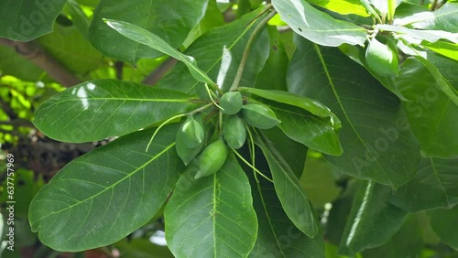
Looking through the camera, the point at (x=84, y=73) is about 65.2 in away.
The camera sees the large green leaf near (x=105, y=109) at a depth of 46.2 in.
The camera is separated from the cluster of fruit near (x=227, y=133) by 44.3 in.
